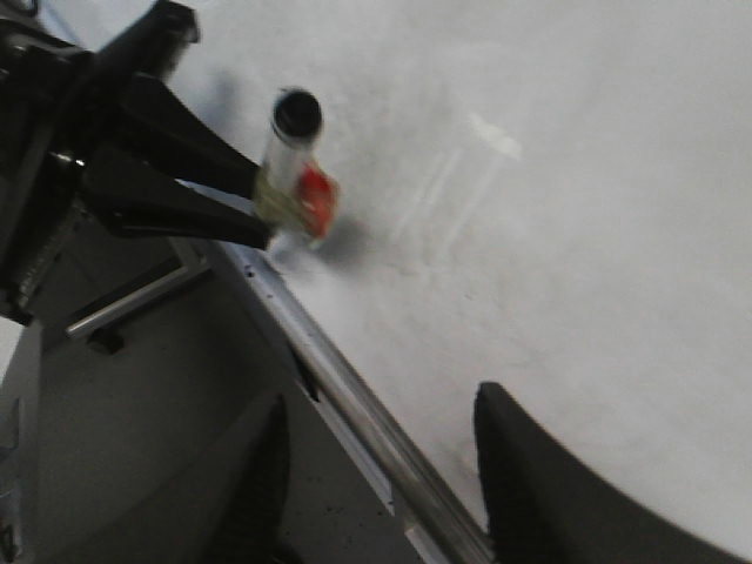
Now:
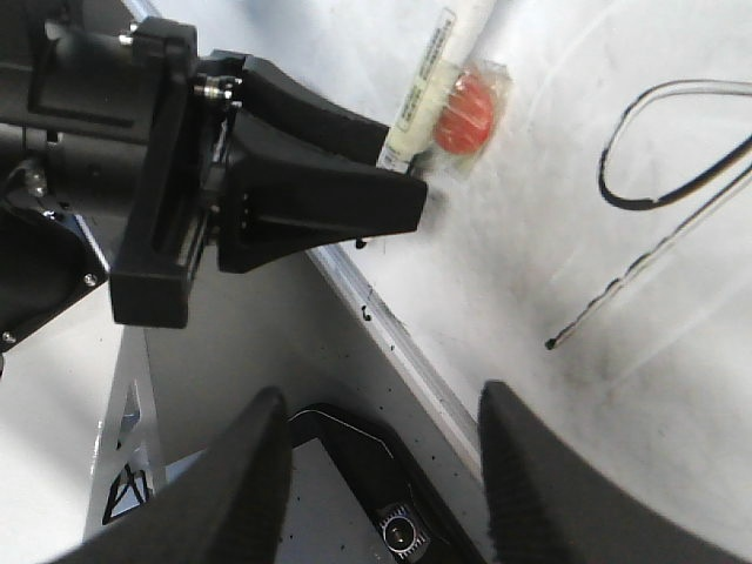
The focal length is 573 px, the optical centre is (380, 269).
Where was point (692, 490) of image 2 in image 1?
[494, 348]
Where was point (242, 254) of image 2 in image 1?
moved
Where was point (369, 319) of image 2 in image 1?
[251, 275]
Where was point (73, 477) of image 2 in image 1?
out of view
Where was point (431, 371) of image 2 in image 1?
[299, 312]
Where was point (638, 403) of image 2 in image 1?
[452, 282]
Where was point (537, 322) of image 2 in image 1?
[381, 237]
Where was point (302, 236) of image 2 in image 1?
moved
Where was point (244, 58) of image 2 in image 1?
moved
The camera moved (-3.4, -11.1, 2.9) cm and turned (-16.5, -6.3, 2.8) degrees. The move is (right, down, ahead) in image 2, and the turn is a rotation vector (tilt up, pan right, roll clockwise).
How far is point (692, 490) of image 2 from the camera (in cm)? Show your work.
In image 1: (494, 348)
Lens distortion: small
Without the rotation = (494, 348) rotated by (16.5, 6.3, -2.8) degrees = (562, 174)
Parallax in y = 174 - 490 = -316 px
Pixels from centre = 174 - 269 = -95 px
Depth = (focal length * move down - pixels from centre * move ahead) / parallax = (573 * (-11.1) - (-95) * 2.9) / (-316) = (-6360.3 - (-275.5)) / (-316) = -6084.8 / (-316) = 19.3 cm
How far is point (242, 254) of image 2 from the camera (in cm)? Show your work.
In image 1: it moved, so can't triangulate
Depth ~ 20.0 cm
